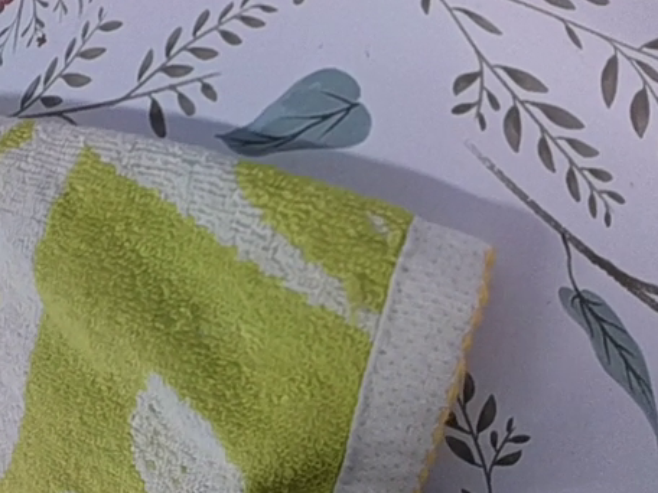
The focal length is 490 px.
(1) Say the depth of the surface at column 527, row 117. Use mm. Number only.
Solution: 92
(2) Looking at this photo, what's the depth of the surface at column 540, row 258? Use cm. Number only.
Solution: 9.0
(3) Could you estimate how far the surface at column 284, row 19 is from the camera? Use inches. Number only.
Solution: 4.0
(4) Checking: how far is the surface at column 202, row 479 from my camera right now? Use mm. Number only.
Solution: 94
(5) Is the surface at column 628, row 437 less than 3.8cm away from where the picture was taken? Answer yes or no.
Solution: no
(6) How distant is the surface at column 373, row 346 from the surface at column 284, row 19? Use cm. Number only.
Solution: 7.3
